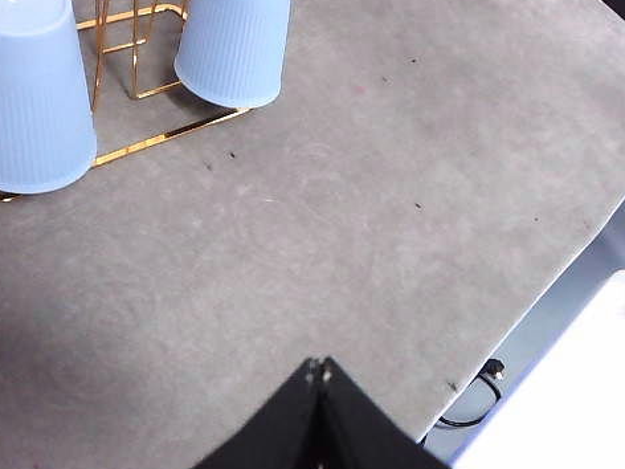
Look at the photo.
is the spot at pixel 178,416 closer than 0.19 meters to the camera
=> no
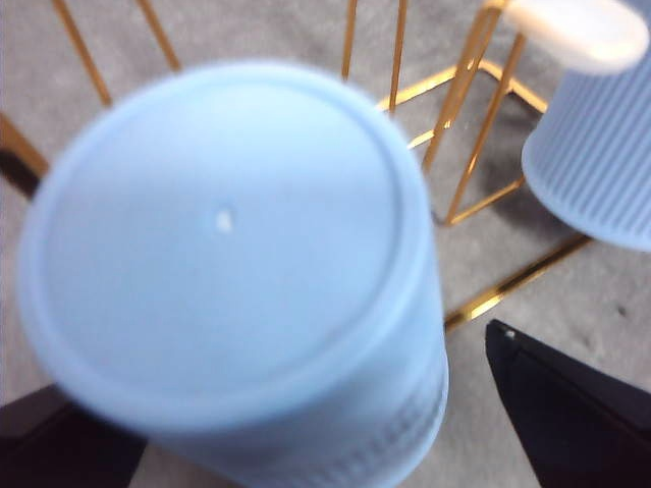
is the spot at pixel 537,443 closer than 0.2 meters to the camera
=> yes
